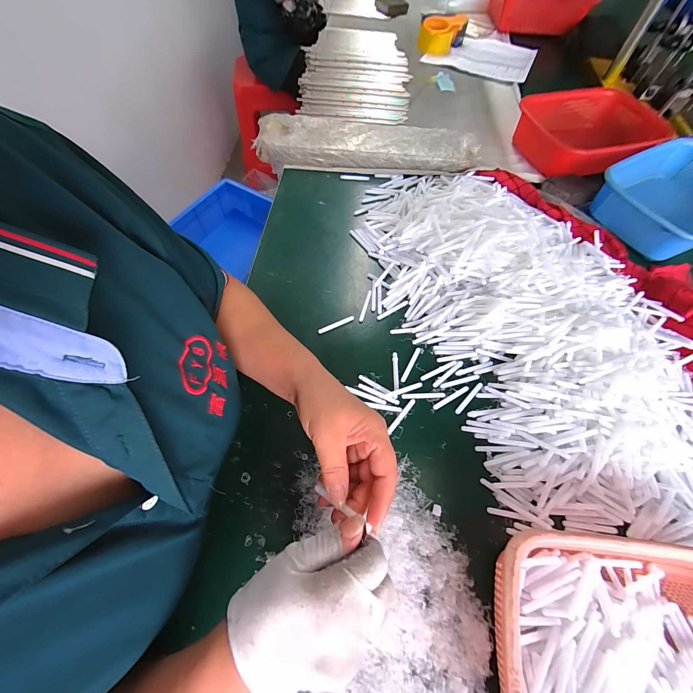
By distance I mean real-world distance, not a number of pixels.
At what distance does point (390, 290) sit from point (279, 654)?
1.368 ft

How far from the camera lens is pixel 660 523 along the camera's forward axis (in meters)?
0.334

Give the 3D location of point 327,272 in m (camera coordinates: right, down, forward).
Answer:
(-0.032, -0.124, 0.489)

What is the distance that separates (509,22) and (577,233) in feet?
3.396

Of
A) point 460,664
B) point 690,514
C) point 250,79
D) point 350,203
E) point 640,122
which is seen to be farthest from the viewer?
point 250,79

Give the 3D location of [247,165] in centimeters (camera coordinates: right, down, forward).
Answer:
(-47.2, -86.1, 138.9)

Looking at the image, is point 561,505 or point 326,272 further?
point 326,272

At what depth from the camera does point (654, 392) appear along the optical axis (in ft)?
1.246

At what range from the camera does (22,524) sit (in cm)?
14.1

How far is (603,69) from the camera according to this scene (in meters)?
0.806

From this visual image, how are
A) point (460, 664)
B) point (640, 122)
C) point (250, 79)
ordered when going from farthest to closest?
point (250, 79) > point (640, 122) > point (460, 664)

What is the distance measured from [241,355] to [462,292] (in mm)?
342

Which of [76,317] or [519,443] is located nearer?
[76,317]

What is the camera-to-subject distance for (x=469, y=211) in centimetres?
50.3

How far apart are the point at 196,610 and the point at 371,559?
0.198m

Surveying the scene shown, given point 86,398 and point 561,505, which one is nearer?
point 86,398

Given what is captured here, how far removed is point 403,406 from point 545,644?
0.257 metres

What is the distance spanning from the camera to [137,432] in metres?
0.171

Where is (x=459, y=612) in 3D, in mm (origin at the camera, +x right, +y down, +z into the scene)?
(109, 258, 284)

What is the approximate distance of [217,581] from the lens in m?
0.296

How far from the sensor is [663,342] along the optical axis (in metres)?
0.433

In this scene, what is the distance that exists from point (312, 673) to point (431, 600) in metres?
0.146

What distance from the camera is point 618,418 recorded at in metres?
0.364
